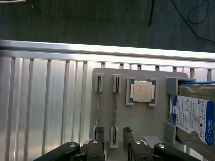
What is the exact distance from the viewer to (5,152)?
28.6 centimetres

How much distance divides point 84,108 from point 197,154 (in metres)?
0.27

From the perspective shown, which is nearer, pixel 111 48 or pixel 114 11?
pixel 111 48

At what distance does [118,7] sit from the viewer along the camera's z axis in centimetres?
115.3

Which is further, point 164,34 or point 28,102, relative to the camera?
point 164,34

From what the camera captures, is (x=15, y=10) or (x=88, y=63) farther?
(x=15, y=10)

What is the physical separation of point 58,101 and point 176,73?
0.871ft

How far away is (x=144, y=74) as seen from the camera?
287 millimetres

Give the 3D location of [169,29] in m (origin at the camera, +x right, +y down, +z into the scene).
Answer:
(0.556, -0.472, 1.164)

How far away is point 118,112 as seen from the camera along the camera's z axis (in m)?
0.28

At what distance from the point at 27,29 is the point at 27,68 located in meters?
1.06

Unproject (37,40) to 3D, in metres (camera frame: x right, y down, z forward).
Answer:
(-0.597, -0.353, 1.118)

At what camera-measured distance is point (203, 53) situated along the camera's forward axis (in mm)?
297

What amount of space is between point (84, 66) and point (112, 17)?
100.4cm

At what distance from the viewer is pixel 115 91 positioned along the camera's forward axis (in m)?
0.26

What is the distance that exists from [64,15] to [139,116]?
1.16 metres

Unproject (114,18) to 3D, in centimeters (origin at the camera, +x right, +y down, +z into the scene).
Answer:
(6.2, -55.7, 114.7)

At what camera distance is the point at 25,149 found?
287 millimetres

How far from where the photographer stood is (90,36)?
1.13 m

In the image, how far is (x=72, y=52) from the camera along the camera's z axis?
300 millimetres

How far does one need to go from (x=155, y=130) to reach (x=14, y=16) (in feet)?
4.61
